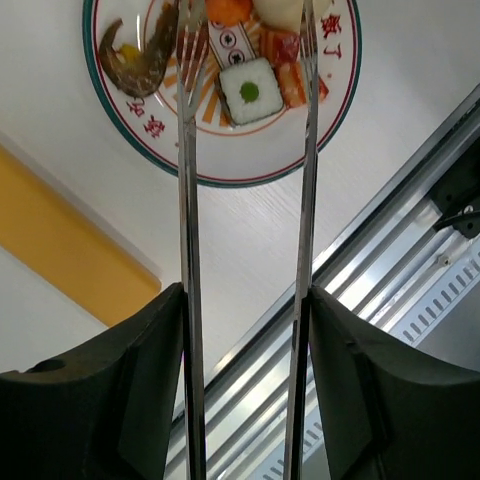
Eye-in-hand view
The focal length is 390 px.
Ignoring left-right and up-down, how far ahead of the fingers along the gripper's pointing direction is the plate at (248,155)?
6.7 inches

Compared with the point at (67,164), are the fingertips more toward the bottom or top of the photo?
bottom

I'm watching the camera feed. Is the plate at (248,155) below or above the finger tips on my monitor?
above

